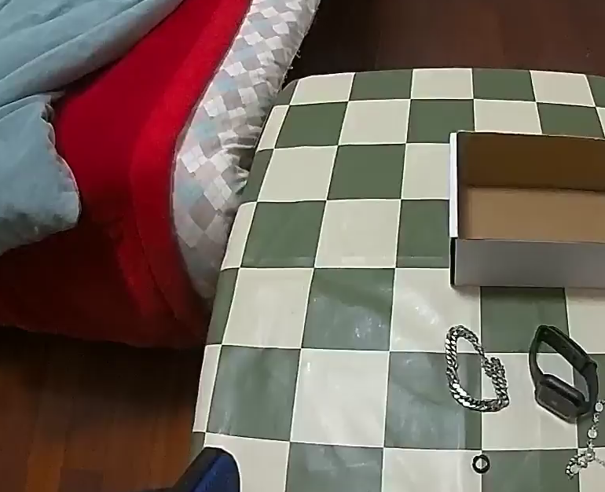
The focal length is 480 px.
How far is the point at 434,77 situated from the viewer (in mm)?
565

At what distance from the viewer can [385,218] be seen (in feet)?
1.49

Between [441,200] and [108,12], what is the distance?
62.0 cm

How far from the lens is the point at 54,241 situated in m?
0.61

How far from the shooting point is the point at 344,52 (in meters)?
1.41

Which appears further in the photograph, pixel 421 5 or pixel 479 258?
pixel 421 5

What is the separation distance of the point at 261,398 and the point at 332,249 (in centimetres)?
15.1

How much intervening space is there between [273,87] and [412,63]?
2.536 feet

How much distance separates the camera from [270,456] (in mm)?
354

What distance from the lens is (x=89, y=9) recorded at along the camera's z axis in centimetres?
67.7

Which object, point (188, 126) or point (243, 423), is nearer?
point (243, 423)

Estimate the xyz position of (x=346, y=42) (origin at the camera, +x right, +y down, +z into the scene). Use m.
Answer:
(0.105, -0.649, 1.440)

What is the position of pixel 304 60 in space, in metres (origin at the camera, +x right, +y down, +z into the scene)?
(-0.020, -0.569, 1.420)

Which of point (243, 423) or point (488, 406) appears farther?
point (243, 423)

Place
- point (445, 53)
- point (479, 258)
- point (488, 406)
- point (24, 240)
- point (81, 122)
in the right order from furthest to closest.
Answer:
point (445, 53), point (81, 122), point (24, 240), point (479, 258), point (488, 406)

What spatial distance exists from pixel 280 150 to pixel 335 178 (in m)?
0.08

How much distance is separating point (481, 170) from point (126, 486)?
2.741 ft

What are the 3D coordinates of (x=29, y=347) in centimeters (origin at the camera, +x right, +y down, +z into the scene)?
(-71.4, 22.0, 107.1)

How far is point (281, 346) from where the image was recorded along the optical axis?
1.332ft

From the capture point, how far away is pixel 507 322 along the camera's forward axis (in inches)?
14.33

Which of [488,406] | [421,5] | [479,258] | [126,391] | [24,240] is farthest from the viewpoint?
[421,5]

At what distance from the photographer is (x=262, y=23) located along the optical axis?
0.73m

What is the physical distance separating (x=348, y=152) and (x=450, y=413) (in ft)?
0.98
